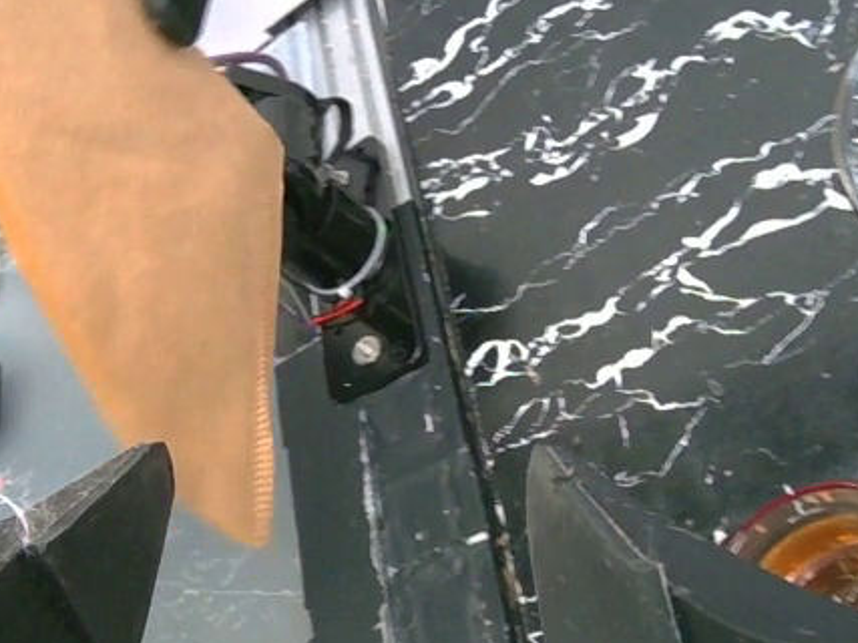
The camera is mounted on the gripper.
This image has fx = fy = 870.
What's the approach-axis offset to the tan filter at x=127, y=159 from the fingertips? 5.2 cm
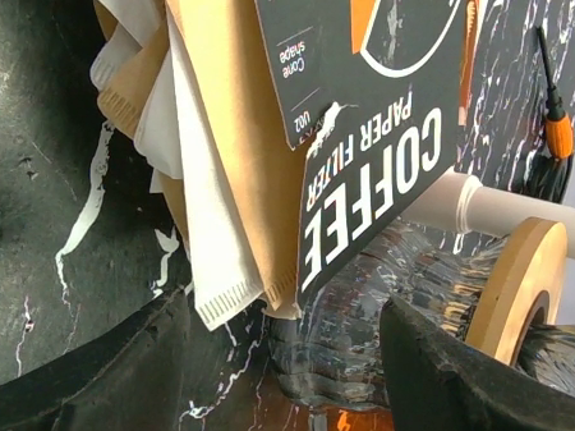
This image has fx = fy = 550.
What's the approach-axis offset to the wooden disc from the fingertips? 3.2 cm
